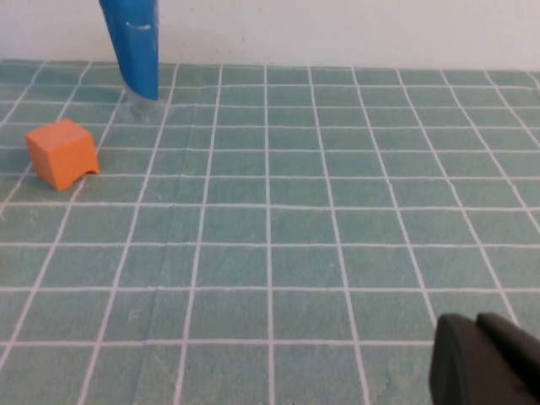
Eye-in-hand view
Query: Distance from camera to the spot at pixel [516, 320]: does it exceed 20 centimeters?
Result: Yes.
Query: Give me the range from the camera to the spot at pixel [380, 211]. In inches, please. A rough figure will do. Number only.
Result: 15
